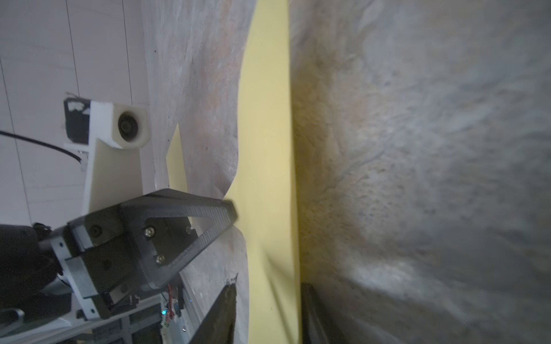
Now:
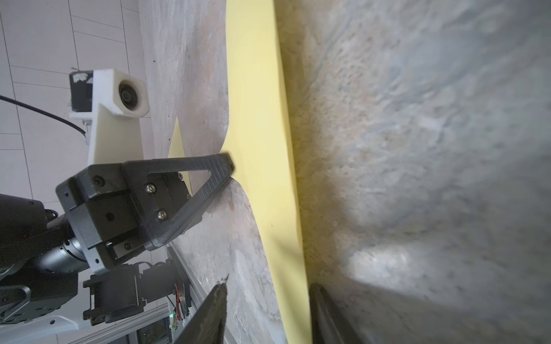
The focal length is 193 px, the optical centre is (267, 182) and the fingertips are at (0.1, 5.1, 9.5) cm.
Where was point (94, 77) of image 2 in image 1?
[91, 108]
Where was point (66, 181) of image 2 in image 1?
[60, 230]
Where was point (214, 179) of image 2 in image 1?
[215, 227]
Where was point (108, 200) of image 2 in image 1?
[105, 246]
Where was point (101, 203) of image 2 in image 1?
[97, 251]
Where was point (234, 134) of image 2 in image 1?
[240, 185]
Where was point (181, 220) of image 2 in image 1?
[179, 265]
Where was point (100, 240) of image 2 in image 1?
[96, 293]
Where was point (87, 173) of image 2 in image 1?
[83, 224]
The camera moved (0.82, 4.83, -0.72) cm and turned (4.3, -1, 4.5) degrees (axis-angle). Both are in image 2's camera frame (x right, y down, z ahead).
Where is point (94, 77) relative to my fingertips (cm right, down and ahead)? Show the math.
Same point in image 1: (91, 108)
Lens distortion: small
Corrected for the turn = (91, 108) rotated by (-4.3, 1, -4.5) degrees = (96, 138)
Disparity in y = 138 - 77 = 61 px
Pixels from centre = 138 - 182 = -44 px
Depth = (focal length * move down - pixels from centre * move ahead) / disparity = (193 * 4.83 - (-44) * (-0.72)) / 61 = (932.19 - 31.68) / 61 = 900.51 / 61 = 14.8 cm
Right of the camera ~ -13.3 cm
Down from the camera ~ -7.6 cm
Offset = (right, down, depth) - fingertips = (-13.3, -7.6, 14.8) - (0.1, 5.1, 9.5) = (-13.4, -12.7, 5.3) cm
Is that point where the fingertips would close? no
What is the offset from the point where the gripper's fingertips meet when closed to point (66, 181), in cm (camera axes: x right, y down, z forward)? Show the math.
Same point in image 1: (60, 230)
Lens distortion: small
Corrected for the turn = (60, 230) rotated by (-4.3, 1, -4.5) degrees = (67, 261)
Disparity in y = 261 - 181 = 80 px
Pixels from centre = 261 - 182 = 79 px
Depth = (focal length * move down - pixels from centre * move ahead) / disparity = (193 * 4.83 - 79 * (-0.72)) / 80 = (932.19 - (-56.88)) / 80 = 989.07 / 80 = 12.4 cm
Right of the camera = (x - centre x) * depth / focal length = (66 - 267) * 12.4 / 193 = -12.9 cm
Down from the camera = (y - centre y) * depth / focal length = (181 - 182) * 12.4 / 193 = -0.1 cm
Offset = (right, down, depth) - fingertips = (-12.9, -0.1, 12.4) - (0.1, 5.1, 9.5) = (-13.0, -5.2, 2.9) cm
Is that point where the fingertips would close? no
